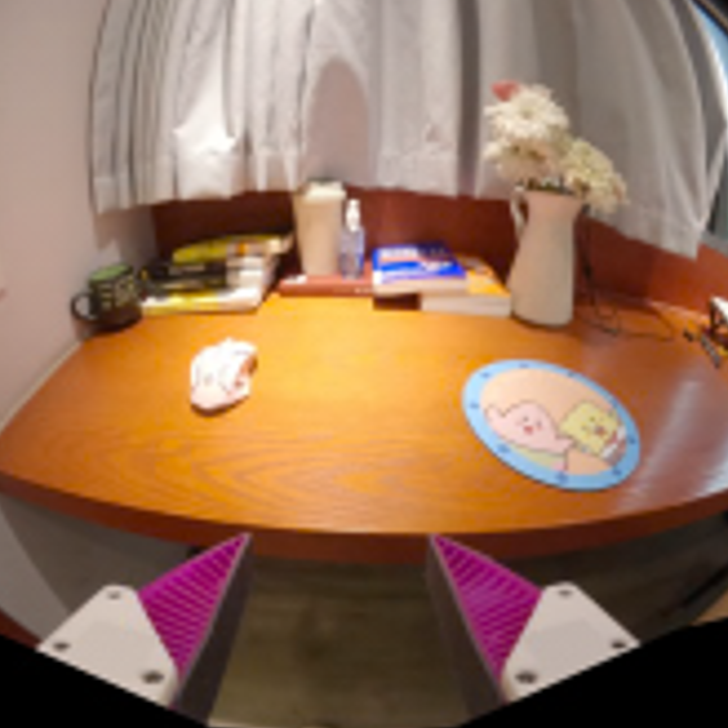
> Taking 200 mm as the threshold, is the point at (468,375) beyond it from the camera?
Yep.
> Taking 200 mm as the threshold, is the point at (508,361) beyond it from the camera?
Yep.
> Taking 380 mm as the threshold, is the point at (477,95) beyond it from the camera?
Yep.
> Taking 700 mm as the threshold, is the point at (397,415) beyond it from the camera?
Nope.
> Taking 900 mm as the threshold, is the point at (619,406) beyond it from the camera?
Nope.
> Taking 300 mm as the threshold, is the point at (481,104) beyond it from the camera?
Yep.
